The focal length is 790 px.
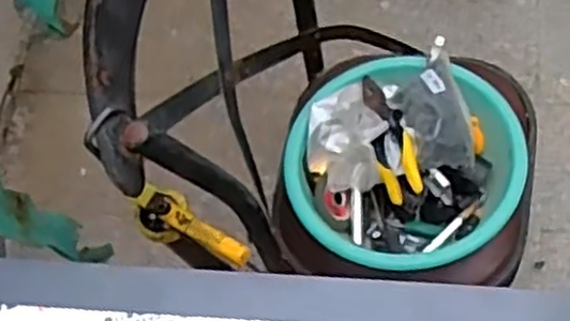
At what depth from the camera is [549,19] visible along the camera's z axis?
1.76 metres

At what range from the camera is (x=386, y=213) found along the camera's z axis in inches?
43.25

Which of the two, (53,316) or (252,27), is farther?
(252,27)

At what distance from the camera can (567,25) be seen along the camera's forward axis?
5.724 ft

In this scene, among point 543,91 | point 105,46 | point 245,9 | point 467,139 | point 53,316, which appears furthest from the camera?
point 245,9

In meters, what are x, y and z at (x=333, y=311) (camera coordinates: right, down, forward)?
(0.022, 0.067, 0.346)

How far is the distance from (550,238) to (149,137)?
40.00 inches

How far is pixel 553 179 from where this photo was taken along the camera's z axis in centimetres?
158.2

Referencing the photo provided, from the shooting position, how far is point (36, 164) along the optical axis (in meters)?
1.75

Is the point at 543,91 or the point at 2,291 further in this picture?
the point at 543,91

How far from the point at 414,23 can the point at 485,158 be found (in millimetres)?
778

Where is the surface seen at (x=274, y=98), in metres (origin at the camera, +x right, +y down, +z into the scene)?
(-0.020, -0.132, 1.729)

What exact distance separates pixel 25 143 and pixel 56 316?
4.829ft

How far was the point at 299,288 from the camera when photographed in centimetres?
35.1

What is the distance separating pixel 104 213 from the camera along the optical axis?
1.75 meters

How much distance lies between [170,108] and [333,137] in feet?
0.76

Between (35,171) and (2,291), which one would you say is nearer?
(2,291)

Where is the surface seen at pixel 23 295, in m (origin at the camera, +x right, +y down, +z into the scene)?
(-0.120, 0.063, 0.377)

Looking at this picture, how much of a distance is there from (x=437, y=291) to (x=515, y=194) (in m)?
0.71

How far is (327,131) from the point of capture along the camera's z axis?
1074 millimetres

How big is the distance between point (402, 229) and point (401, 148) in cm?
11.7

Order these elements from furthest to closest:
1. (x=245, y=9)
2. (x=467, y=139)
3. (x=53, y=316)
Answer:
(x=245, y=9)
(x=467, y=139)
(x=53, y=316)

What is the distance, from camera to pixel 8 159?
5.781ft
